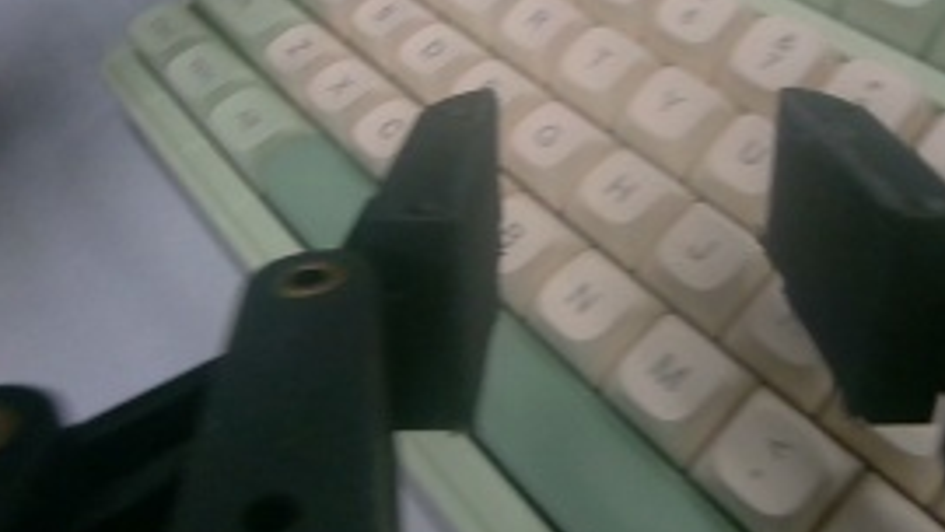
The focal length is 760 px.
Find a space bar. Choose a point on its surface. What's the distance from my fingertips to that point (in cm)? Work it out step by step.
Where the fingertips would meet: at (643, 201), depth ≈ 11.2 cm
Space bar: at (624, 505), depth ≈ 10.8 cm
Forward = object depth - fingertip depth = 10.8 - 11.2 = -0.4 cm
Right of the fingertips ≈ -0.3 cm
Down from the fingertips ≈ 4.3 cm
Straight-line distance = √(forward² + right² + down²) = √((-0.4)² + (-0.3)² + 4.3²) = 4.3 cm
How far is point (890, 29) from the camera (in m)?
0.141
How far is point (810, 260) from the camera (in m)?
0.090
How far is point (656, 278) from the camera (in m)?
0.127
